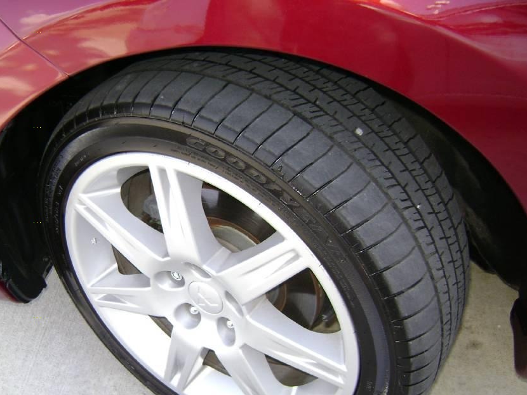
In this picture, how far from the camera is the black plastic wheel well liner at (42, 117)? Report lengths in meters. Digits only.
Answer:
1.278
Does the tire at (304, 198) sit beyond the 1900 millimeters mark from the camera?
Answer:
no
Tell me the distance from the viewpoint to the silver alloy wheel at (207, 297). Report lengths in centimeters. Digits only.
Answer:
119.6
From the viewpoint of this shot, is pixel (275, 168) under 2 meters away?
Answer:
yes
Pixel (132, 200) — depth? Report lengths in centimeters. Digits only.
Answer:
135.6
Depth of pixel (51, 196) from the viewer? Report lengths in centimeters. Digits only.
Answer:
122.2
